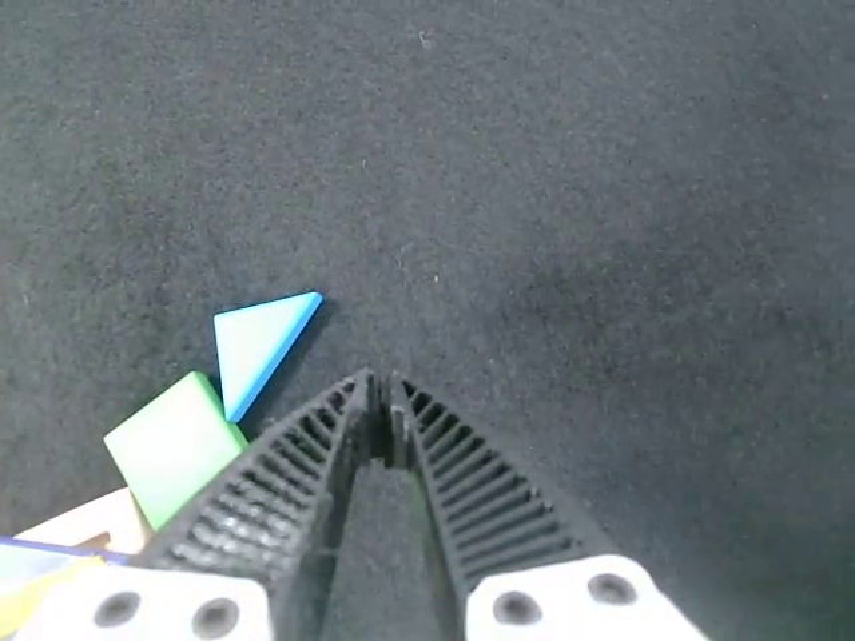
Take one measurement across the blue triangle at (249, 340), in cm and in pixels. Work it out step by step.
Actual size: about 2.5 cm
Endpoints: (216, 317), (279, 361)
Apparent size = sqrt((279 - 216)^2 + (361 - 317)^2) = 77 px
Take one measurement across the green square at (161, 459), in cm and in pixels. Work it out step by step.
Actual size: about 3.5 cm
Endpoints: (127, 485), (222, 415)
Apparent size = sqrt((222 - 127)^2 + (485 - 415)^2) = 118 px
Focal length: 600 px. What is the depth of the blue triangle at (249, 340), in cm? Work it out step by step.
Distance from the camera = focal length * actual size / apparent size = 600 * 2.5 / 77 = 19.5 cm
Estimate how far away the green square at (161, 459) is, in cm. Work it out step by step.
Distance from the camera = focal length * actual size / apparent size = 600 * 3.5 / 118 = 17.8 cm
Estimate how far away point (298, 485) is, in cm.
9.5
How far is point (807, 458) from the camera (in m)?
0.17
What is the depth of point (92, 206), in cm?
21.7
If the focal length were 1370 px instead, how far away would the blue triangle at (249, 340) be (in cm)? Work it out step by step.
Distance from the camera = focal length * actual size / apparent size = 1370 * 2.5 / 77 = 44.5 cm
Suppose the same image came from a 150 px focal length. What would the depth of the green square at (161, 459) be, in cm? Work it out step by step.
Distance from the camera = focal length * actual size / apparent size = 150 * 3.5 / 118 = 4.4 cm
